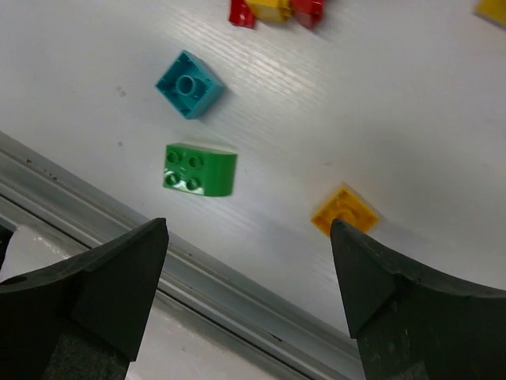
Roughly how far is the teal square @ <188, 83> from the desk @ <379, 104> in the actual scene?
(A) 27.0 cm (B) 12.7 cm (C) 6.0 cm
(B)

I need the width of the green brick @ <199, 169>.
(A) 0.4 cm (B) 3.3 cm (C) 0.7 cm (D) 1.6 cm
(B)

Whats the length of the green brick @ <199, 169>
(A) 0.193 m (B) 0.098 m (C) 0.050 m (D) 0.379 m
(C)

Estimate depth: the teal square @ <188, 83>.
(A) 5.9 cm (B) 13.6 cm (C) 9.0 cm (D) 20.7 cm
(D)

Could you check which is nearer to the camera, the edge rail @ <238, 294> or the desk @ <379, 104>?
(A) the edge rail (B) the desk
(B)

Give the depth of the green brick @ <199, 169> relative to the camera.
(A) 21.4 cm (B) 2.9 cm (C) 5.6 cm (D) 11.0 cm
(A)

